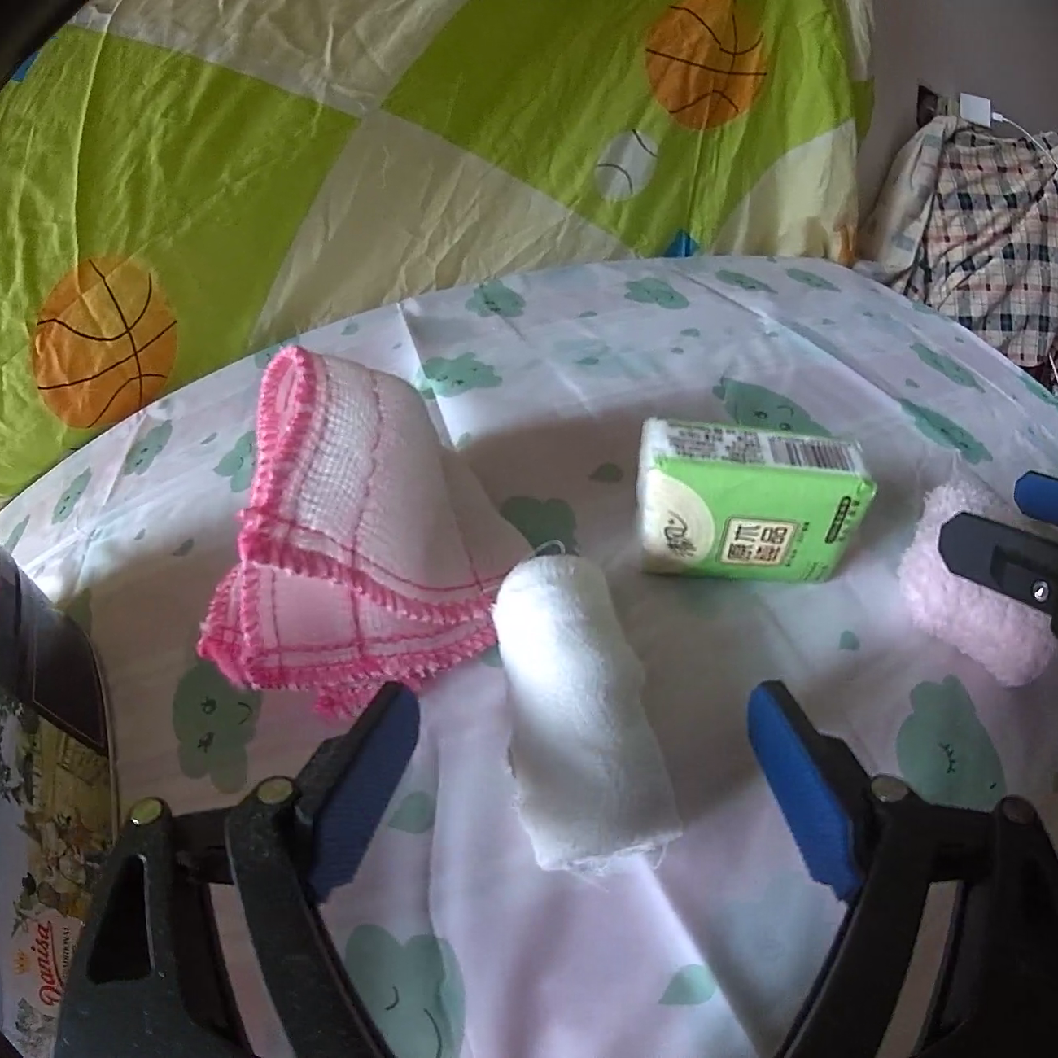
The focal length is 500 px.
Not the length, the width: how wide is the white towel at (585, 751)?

2.9cm, roughly.

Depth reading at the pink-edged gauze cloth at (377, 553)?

The depth is 12.4cm.

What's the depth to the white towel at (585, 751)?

The camera is 9.6cm from the white towel at (585, 751).

